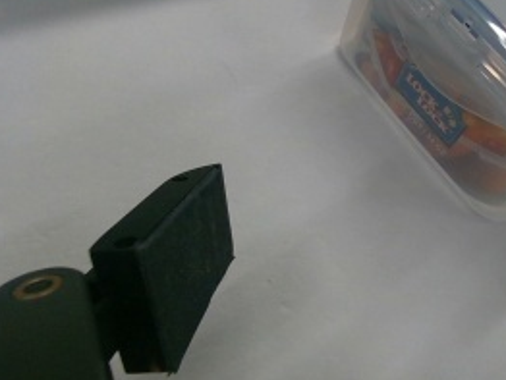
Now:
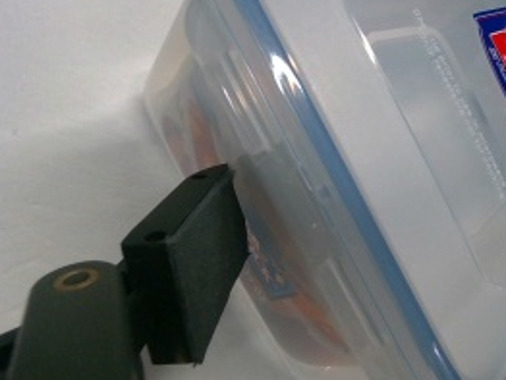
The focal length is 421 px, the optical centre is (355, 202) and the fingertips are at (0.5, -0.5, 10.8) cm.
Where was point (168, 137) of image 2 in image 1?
[361, 67]
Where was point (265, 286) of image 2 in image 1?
[443, 138]
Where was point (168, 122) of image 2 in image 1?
[359, 55]
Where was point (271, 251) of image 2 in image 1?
[444, 101]
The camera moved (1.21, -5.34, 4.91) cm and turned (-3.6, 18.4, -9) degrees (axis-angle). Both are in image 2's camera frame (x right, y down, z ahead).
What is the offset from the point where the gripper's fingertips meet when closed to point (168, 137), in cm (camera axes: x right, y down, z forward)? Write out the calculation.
Match in image 1: (361, 67)
Lens distortion: small
Without the rotation = (361, 67) rotated by (3.6, -18.4, 9) degrees = (246, 23)
Parallax in y = 23 - 137 = -114 px
Pixels from centre = 23 - 202 = -179 px
Depth = (focal length * move down - pixels from centre * move ahead) / parallax = (421 * (-5.34) - (-179) * 4.91) / (-114) = (-2248.14 - (-878.89)) / (-114) = -1369.25 / (-114) = 12.0 cm
Right of the camera = (x - centre x) * depth / focal length = (168 - 355) * 12.0 / 421 = -5.3 cm
Down from the camera = (y - centre y) * depth / focal length = (137 - 202) * 12.0 / 421 = -1.9 cm
Offset = (right, down, depth) - fingertips = (-5.3, -1.9, 12.0) - (0.5, -0.5, 10.8) = (-5.8, -1.4, 1.2) cm
Would the fingertips close on that exact spot? no
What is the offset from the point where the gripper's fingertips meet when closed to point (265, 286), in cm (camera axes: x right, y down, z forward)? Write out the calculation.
Match in image 1: (443, 138)
Lens distortion: small
Without the rotation = (443, 138) rotated by (3.6, -18.4, 9) degrees = (318, 116)
Parallax in y = 116 - 286 = -170 px
Pixels from centre = 116 - 202 = -86 px
Depth = (focal length * move down - pixels from centre * move ahead) / parallax = (421 * (-5.34) - (-86) * 4.91) / (-170) = (-2248.14 - (-422.26)) / (-170) = -1825.88 / (-170) = 10.7 cm
Right of the camera = (x - centre x) * depth / focal length = (265 - 355) * 10.7 / 421 = -2.3 cm
Down from the camera = (y - centre y) * depth / focal length = (286 - 202) * 10.7 / 421 = 2.1 cm
Offset = (right, down, depth) - fingertips = (-2.3, 2.1, 10.7) - (0.5, -0.5, 10.8) = (-2.8, 2.6, -0.1) cm
Would the fingertips close on that exact spot? no
